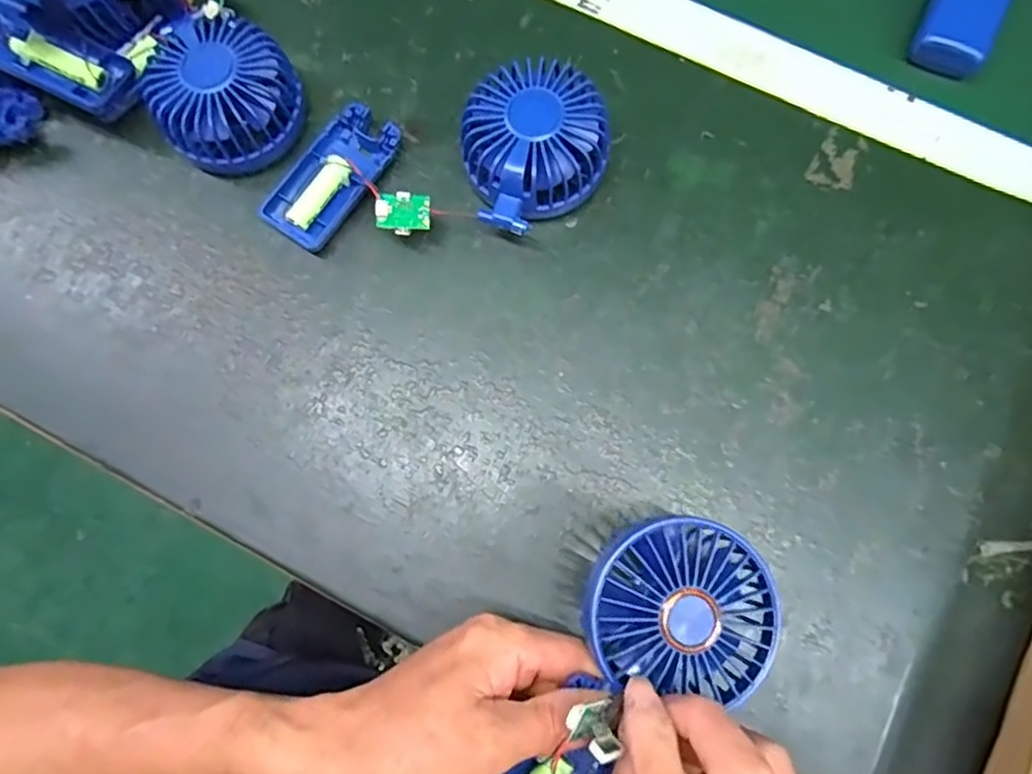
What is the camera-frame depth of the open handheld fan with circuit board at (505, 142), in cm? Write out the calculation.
Edge pixels: (553, 59), (406, 233)
Actual span across the line of sight ≈ 13.5 cm
Span in the image = sqrt((553 - 406)^2 + (233 - 59)^2) = 228 px
Focal length ≈ 640 px
Distance from the camera = focal length * actual span / span in the image = 640 * 13.5 / 228 = 37.9 cm
